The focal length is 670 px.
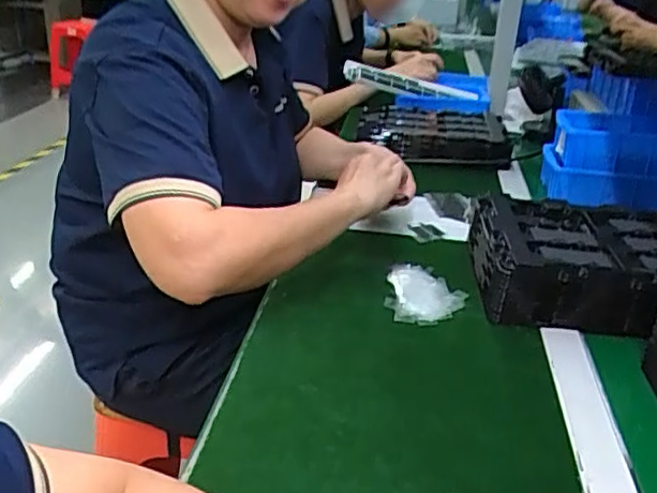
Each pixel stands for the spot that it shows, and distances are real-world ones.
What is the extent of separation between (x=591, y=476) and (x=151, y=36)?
584 millimetres

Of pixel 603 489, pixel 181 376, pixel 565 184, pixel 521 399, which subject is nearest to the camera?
pixel 603 489

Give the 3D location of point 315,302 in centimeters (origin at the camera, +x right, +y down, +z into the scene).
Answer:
(-1.5, 6.4, 75.8)

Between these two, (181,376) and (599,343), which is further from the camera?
(181,376)

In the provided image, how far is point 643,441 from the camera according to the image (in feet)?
1.875

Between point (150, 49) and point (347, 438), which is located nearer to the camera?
point (347, 438)

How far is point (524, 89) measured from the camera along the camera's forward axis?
4.761ft

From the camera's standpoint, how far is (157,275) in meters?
0.639

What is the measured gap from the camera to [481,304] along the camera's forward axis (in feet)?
2.430

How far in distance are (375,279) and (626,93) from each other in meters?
0.659

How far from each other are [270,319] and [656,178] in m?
0.640

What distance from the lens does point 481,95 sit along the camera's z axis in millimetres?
1468

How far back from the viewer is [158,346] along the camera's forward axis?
0.881 metres

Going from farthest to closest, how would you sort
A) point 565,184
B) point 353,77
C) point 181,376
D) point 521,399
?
1. point 353,77
2. point 565,184
3. point 181,376
4. point 521,399

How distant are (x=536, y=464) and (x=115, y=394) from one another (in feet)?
1.969

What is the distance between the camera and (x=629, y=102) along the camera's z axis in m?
1.152

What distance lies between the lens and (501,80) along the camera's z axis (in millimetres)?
1505

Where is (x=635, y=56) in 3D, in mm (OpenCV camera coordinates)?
(530, -329, 1162)

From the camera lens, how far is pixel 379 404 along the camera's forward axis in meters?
0.582

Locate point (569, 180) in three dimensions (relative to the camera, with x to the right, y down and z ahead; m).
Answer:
(0.376, -0.103, 1.046)

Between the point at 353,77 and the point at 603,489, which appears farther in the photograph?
the point at 353,77

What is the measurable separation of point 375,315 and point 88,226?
0.378 metres
